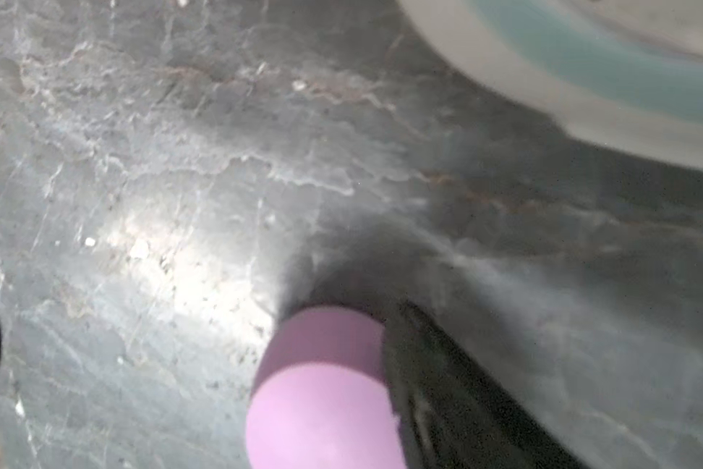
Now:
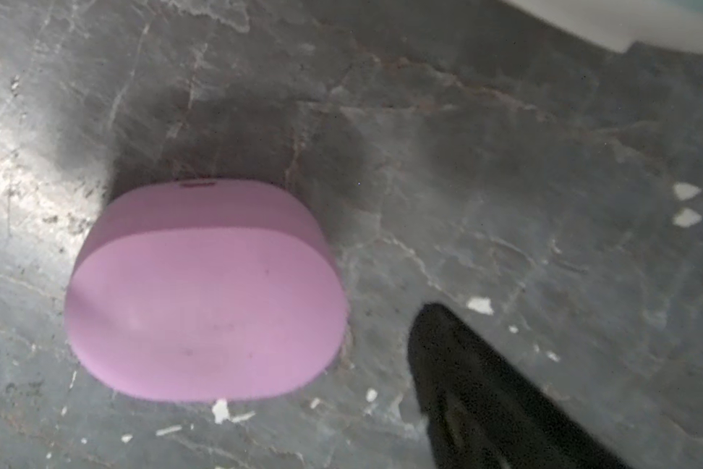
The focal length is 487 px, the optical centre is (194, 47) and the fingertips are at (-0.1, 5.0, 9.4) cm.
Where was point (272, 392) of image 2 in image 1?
out of view
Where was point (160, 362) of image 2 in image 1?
out of view
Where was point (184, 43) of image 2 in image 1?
[296, 212]
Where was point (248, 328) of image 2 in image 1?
out of view
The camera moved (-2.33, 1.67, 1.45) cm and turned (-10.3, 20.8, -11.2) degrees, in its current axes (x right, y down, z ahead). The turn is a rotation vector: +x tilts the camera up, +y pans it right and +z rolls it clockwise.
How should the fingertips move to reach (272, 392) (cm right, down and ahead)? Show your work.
Same point in image 1: out of view, so can't triangulate
Depth by eye: about 10.6 cm
Right of the camera: about 1.7 cm
Down from the camera: about 7.0 cm
Offset = (right, down, depth) - fingertips = (1.7, 7.0, 10.6) - (-0.1, 5.0, 9.4) = (1.8, 2.0, 1.2) cm
Between the fingers? no
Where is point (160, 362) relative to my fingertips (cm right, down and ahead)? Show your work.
Same point in image 1: out of view, so can't triangulate
Depth by eye: about 10.1 cm
Right of the camera: about -0.7 cm
Down from the camera: about 6.1 cm
Offset = (right, down, depth) - fingertips = (-0.7, 6.1, 10.1) - (-0.1, 5.0, 9.4) = (-0.6, 1.1, 0.7) cm
Between the fingers? maybe
